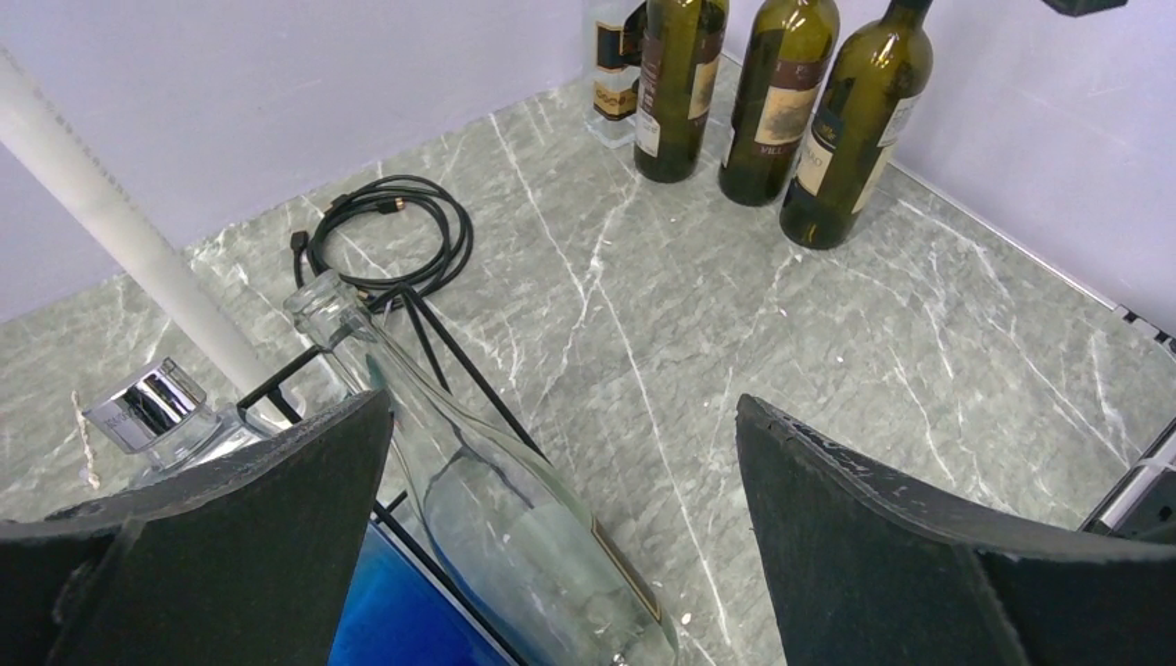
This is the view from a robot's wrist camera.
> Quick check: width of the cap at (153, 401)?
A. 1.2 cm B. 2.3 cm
B.
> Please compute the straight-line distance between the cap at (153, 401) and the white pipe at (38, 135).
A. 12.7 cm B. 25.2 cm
A.
